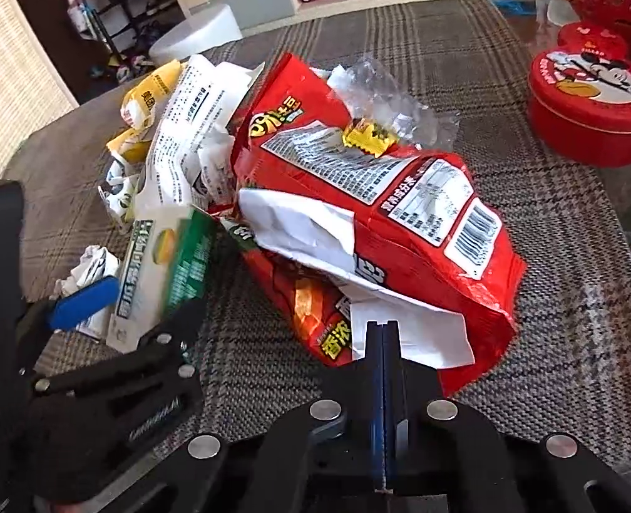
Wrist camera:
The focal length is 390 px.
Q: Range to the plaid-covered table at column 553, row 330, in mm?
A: 163 mm, roughly.
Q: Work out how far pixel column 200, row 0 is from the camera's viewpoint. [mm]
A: 1314 mm, roughly.
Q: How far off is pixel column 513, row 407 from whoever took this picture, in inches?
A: I'd say 6.0 in.
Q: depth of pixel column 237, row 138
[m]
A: About 0.246 m from the camera.
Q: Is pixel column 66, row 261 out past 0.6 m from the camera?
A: No
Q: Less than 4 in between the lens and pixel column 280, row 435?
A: Yes
